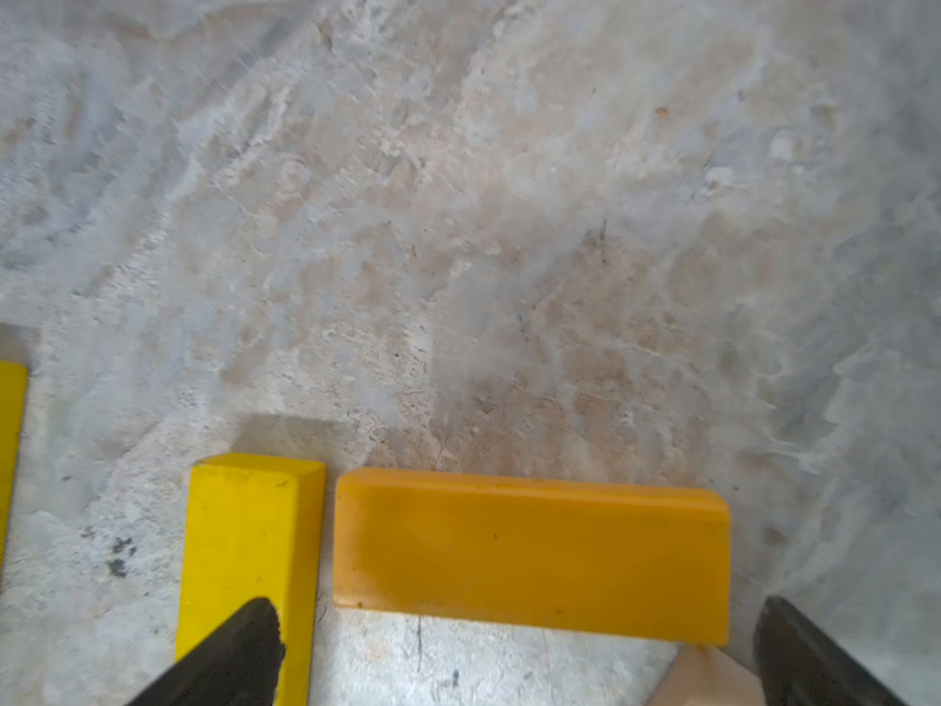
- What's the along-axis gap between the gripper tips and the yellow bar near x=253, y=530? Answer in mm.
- About 25 mm along the axis.
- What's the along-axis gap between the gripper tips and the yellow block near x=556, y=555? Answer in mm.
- About 17 mm along the axis.
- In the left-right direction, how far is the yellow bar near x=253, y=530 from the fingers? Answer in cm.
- Should be 6.4 cm to the left.
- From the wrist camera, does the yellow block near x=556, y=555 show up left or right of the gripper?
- Hmm, right.
